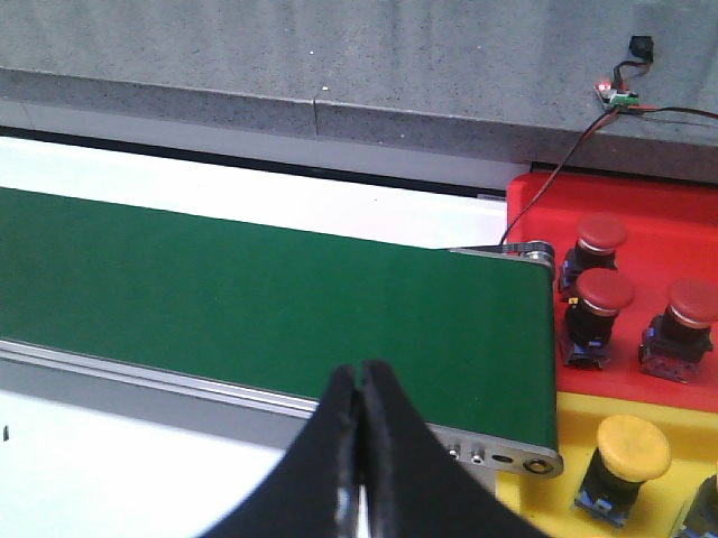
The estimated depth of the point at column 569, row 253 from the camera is 46 centimetres.
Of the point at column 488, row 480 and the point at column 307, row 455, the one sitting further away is the point at column 488, row 480.
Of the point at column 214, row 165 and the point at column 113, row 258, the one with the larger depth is the point at column 214, row 165.
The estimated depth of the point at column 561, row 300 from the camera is 47 centimetres.
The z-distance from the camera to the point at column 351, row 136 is 56 centimetres.
